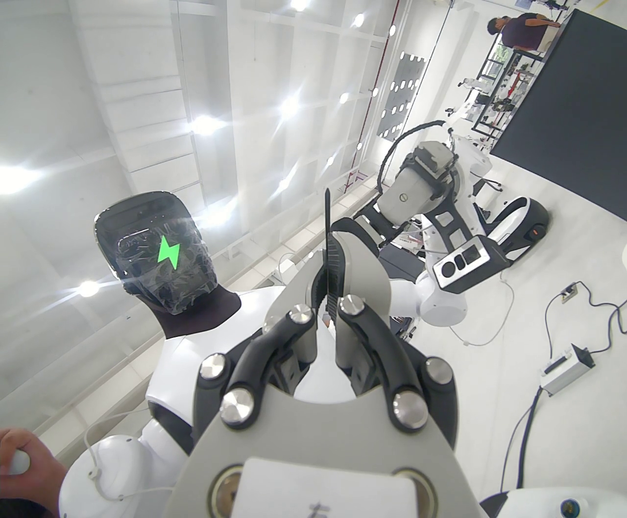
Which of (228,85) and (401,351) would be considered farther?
(228,85)

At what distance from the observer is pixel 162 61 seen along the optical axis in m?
2.23

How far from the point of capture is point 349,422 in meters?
0.06

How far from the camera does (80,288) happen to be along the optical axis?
237.5cm

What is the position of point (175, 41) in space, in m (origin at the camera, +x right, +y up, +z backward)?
(-1.565, 2.120, -2.227)

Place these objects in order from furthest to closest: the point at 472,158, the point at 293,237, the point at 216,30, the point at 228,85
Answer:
the point at 293,237 → the point at 228,85 → the point at 216,30 → the point at 472,158

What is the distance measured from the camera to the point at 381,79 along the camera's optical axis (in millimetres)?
5113

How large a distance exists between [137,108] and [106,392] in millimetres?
3471

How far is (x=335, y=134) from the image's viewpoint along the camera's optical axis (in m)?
4.95

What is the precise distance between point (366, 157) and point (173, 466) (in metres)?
7.02

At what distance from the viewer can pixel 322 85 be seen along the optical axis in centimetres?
397.3

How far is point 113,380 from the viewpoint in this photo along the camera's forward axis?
110.85 inches

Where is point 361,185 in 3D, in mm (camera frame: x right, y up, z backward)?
(1079, 1701, -6604)

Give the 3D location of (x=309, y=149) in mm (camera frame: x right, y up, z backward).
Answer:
(-271, 1880, -4530)

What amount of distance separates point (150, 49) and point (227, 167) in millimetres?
1598

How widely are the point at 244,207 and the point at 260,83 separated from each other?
5.971ft

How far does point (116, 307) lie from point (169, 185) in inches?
68.18

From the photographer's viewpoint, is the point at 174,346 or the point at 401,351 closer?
the point at 401,351

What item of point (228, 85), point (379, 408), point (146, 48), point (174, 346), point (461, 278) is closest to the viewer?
point (379, 408)

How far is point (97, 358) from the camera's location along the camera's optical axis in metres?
2.82

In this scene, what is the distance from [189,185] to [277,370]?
373.7cm

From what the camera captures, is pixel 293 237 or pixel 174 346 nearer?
pixel 174 346

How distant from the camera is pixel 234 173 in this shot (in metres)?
3.50
